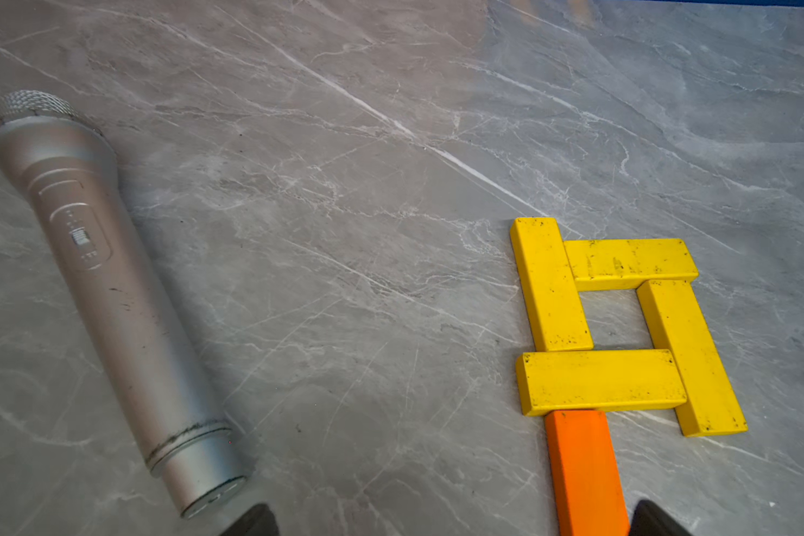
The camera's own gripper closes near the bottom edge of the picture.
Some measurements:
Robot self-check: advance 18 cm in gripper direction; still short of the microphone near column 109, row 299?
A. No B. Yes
A
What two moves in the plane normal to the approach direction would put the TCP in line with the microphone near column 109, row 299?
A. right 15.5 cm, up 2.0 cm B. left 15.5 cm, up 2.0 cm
B
